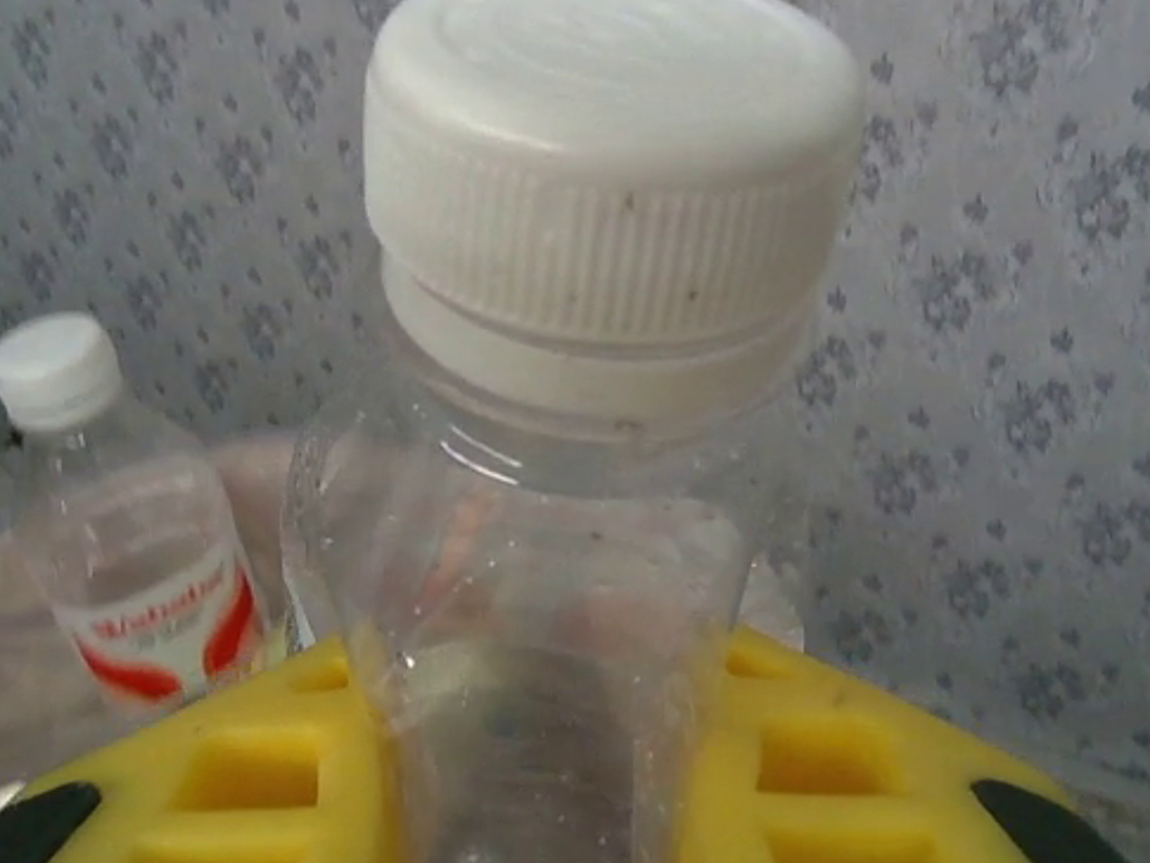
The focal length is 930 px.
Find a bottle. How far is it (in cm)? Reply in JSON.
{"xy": [126, 541], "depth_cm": 29.3}
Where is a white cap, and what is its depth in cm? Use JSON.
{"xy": [53, 366], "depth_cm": 25.6}
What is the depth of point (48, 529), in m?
0.290
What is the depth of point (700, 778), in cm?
6.4
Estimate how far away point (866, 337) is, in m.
0.525
